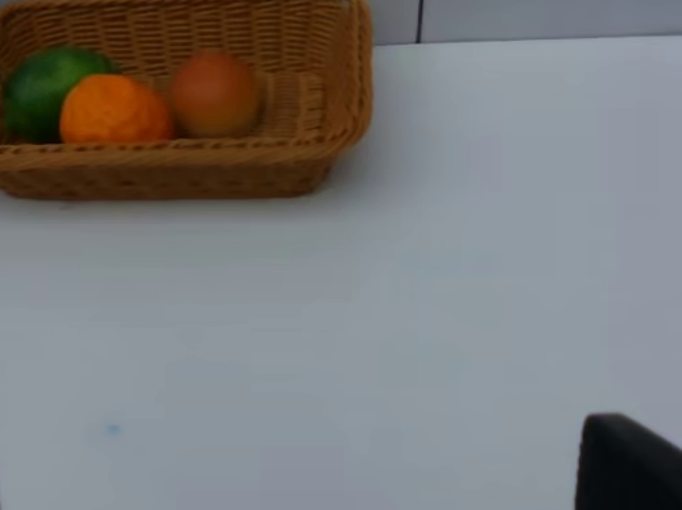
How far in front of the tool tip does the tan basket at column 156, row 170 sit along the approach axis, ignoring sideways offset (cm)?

40

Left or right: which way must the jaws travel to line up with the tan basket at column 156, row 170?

left

